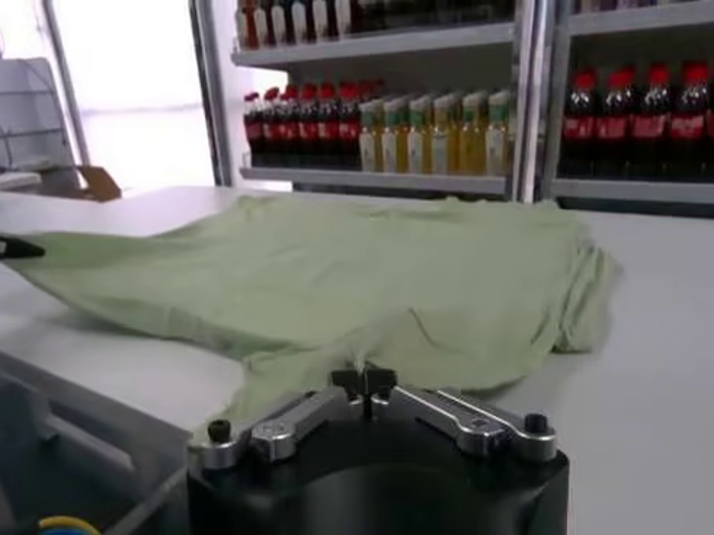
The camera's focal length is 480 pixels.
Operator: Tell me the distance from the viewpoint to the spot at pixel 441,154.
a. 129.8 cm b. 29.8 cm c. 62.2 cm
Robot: a
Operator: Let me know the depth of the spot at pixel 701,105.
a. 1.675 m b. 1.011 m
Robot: b
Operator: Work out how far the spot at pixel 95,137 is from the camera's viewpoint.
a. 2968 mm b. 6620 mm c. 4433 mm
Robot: a
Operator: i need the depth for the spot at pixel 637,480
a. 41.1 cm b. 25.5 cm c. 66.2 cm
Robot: b
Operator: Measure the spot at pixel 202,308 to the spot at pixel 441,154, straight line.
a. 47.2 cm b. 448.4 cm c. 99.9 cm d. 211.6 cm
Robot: c
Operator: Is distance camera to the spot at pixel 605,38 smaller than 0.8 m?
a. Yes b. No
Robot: b
